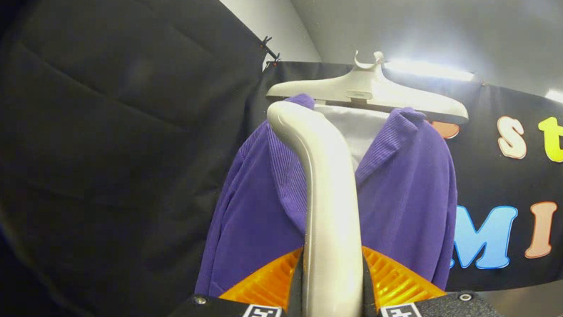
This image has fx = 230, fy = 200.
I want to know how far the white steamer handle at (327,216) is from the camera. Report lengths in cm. 11.5 cm
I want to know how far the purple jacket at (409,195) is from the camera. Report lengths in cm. 27.5 cm
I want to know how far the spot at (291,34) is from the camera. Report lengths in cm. 206.5 cm
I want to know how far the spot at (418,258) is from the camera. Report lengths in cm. 24.4 cm
